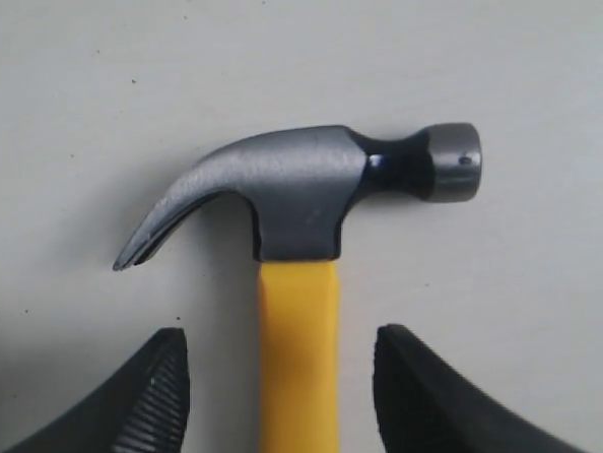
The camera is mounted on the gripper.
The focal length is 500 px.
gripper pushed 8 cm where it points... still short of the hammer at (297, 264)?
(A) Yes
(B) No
B
